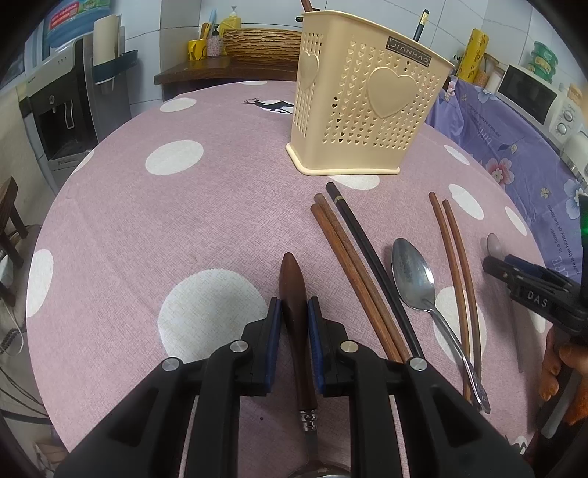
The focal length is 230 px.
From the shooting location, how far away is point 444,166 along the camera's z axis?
0.982 feet

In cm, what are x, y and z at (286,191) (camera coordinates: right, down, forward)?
(-0.7, -4.9, 19.3)

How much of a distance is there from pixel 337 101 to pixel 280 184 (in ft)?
0.294

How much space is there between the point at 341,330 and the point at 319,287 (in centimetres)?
5.5

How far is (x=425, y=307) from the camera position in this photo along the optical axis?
0.460 feet

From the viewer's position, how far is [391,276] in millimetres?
156

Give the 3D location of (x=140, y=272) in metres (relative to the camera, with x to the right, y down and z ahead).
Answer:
(-0.105, 0.018, 0.127)

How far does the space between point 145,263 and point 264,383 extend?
0.121 m

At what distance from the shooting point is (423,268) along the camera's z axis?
0.473 feet

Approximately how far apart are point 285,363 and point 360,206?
0.482 feet

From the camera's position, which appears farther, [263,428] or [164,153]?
[164,153]

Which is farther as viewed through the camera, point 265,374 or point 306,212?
point 306,212

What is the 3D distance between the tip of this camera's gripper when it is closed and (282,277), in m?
0.018

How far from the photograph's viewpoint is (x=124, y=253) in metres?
0.133

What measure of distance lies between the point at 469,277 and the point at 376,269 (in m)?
0.107

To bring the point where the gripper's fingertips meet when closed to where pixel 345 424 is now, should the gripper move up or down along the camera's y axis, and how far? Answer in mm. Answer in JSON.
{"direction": "down", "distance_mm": 63}

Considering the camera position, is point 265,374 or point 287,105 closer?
point 265,374

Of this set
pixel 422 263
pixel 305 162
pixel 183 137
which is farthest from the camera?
pixel 183 137

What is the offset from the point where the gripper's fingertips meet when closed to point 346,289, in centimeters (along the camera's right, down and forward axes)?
(3.5, -0.6, 1.4)

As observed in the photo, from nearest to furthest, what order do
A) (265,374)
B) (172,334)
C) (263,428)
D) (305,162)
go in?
(265,374)
(263,428)
(172,334)
(305,162)

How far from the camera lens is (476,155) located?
0.652 m

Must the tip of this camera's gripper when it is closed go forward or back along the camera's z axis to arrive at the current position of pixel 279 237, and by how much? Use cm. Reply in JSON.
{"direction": "forward", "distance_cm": 3.1}

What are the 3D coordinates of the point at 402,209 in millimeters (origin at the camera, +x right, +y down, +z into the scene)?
(107, -37, 205)

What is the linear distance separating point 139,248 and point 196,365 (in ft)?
0.364

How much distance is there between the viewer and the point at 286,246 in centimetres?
15.8

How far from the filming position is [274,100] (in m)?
0.339

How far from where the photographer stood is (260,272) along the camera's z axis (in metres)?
0.143
